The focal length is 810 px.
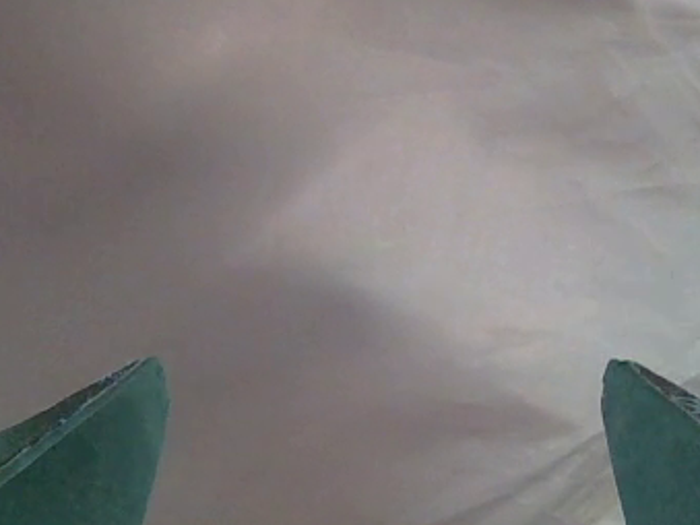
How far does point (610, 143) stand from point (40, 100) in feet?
0.55

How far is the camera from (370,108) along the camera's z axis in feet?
0.77

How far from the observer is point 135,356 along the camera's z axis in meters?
0.26

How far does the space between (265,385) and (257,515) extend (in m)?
0.06

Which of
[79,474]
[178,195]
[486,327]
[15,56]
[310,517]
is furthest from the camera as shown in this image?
[310,517]

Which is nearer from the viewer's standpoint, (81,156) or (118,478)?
(118,478)

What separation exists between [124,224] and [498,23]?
12.2 centimetres

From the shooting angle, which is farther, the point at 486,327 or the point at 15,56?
the point at 486,327

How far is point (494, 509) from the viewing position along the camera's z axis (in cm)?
30.8

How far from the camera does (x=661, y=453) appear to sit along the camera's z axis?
11.6 centimetres

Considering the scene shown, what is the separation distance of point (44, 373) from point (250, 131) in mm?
100

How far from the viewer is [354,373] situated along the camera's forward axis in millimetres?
272

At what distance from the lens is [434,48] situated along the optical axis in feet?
0.76

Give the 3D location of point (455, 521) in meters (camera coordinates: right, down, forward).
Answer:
(0.041, 0.100, 0.307)

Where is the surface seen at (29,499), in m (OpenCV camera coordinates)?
(-0.037, 0.027, 0.095)

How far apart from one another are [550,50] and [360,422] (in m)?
0.14

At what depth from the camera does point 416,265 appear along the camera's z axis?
25.9 centimetres

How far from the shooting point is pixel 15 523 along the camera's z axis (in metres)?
0.09

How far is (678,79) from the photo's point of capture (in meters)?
0.24

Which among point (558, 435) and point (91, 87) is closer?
point (91, 87)

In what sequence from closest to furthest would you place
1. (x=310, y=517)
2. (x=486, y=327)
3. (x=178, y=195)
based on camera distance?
(x=178, y=195), (x=486, y=327), (x=310, y=517)

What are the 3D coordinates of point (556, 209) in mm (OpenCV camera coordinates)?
(66, -17, 258)

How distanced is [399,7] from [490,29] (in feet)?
0.09
